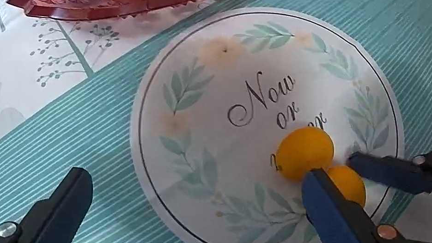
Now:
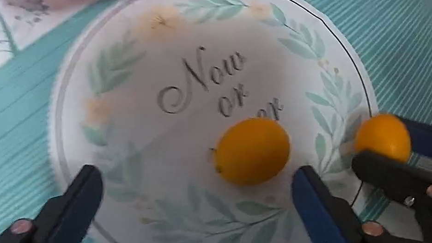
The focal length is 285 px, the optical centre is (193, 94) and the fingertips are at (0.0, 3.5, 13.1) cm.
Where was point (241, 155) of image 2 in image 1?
[299, 156]
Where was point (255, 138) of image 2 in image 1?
[305, 144]
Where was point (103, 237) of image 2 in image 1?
[183, 230]
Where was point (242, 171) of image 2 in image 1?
[300, 169]
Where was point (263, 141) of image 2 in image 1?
[312, 146]
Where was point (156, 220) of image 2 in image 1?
[229, 213]
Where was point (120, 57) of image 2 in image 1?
[191, 80]
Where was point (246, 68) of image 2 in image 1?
[296, 88]
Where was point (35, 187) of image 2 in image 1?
[119, 191]
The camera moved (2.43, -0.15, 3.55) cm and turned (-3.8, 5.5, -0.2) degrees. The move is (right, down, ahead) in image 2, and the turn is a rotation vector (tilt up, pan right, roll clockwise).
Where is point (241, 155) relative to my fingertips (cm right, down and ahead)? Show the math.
In image 1: (299, 156)
Lens distortion: too large to triangulate
Depth ≈ 12.1 cm
Right of the camera = (x − centre x) × depth / focal length = (241 − 193) × 12.1 / 285 = 2.0 cm
Down from the camera = (y − centre y) × depth / focal length = (155 − 94) × 12.1 / 285 = 2.6 cm
Offset = (right, down, depth) − fingertips = (2.0, 2.6, 12.1) − (0.0, 3.5, 13.1) = (2.0, -0.9, -1.0) cm
Would the fingertips close on that exact spot? maybe
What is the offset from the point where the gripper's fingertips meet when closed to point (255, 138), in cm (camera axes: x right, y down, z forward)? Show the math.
In image 1: (305, 144)
Lens distortion: too large to triangulate
Depth ≈ 12.3 cm
Right of the camera = (x − centre x) × depth / focal length = (255 − 193) × 12.3 / 285 = 2.7 cm
Down from the camera = (y − centre y) × depth / focal length = (138 − 94) × 12.3 / 285 = 1.9 cm
Offset = (right, down, depth) − fingertips = (2.7, 1.9, 12.3) − (0.0, 3.5, 13.1) = (2.7, -1.6, -0.8) cm
Would the fingertips close on that exact spot? maybe
